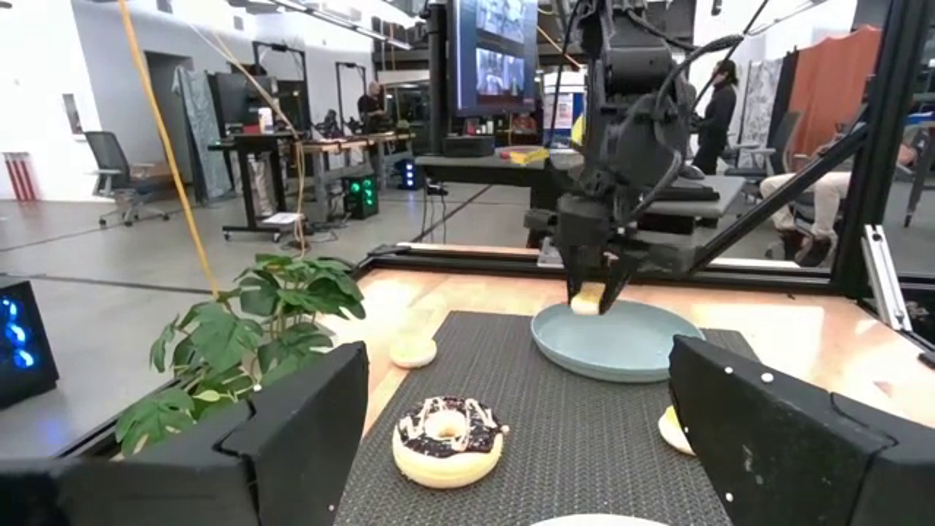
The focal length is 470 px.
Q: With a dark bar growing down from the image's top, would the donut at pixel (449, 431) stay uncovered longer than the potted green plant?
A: yes
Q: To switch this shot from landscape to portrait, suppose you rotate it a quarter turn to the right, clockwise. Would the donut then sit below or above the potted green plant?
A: below
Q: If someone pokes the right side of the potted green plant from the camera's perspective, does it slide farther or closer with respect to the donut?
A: farther
